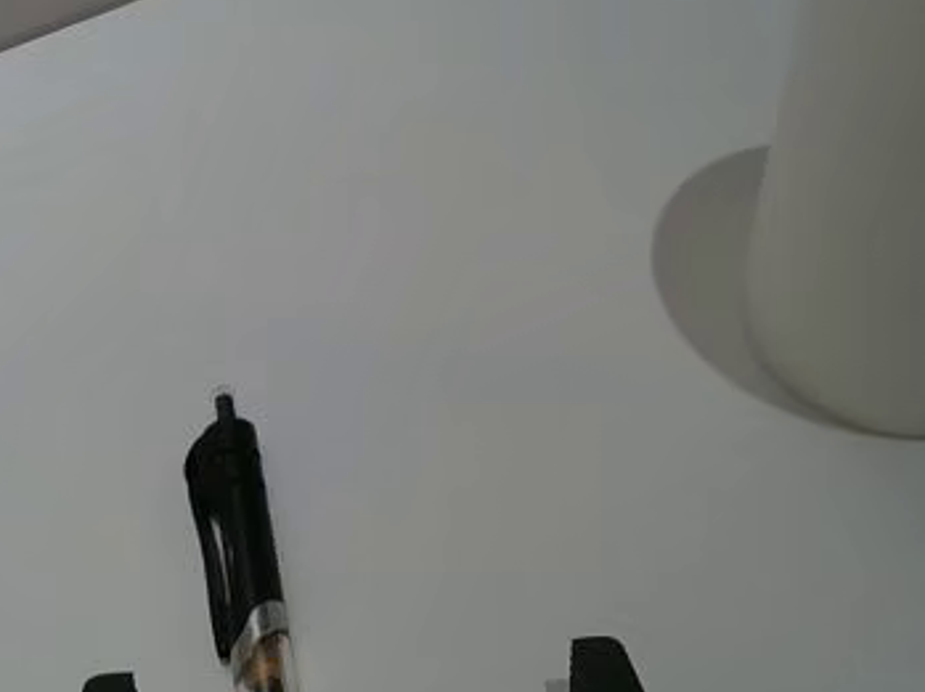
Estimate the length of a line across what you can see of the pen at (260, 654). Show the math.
Physical size: about 1.3 cm
Edge pixels: (222, 661), (290, 649)
Apparent size = sqrt((290 - 222)^2 + (661 - 649)^2) = 69 px
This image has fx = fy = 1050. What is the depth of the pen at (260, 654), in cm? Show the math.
Depth = focal length * physical size / apparent size = 1050 * 1.3 / 69 = 19.8 cm
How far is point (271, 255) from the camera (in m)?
0.267
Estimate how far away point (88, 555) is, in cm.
22.1
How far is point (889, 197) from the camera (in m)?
0.177
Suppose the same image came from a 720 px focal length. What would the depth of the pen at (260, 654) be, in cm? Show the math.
Depth = focal length * physical size / apparent size = 720 * 1.3 / 69 = 13.6 cm
